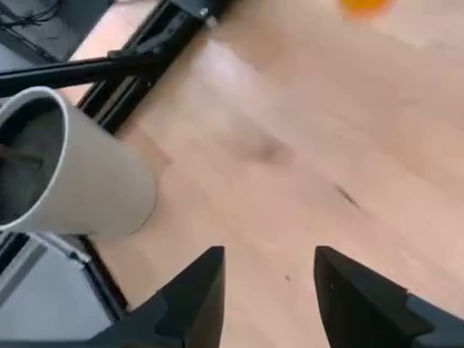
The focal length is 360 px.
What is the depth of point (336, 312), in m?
0.09
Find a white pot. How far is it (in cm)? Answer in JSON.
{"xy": [55, 166], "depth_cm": 33.0}
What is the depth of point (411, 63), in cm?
32.1
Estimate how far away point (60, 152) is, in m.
0.33
